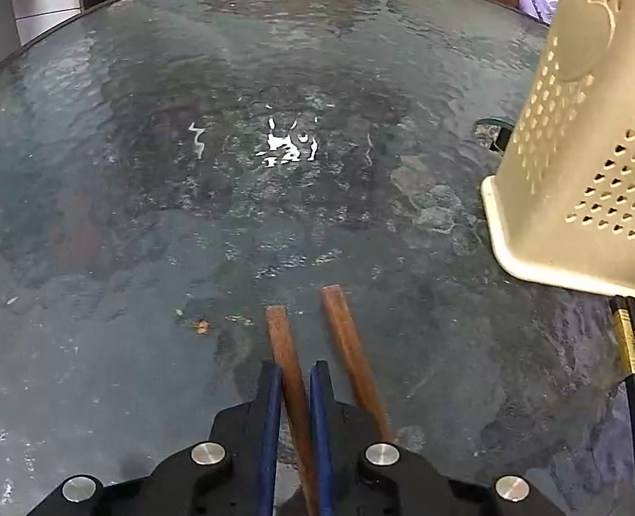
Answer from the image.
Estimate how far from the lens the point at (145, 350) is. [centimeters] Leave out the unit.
13.2

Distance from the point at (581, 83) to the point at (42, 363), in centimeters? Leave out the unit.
20.8

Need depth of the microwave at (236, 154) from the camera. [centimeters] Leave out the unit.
Not in the image.

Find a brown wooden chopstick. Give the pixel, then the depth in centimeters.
(289, 353), 13.7 cm

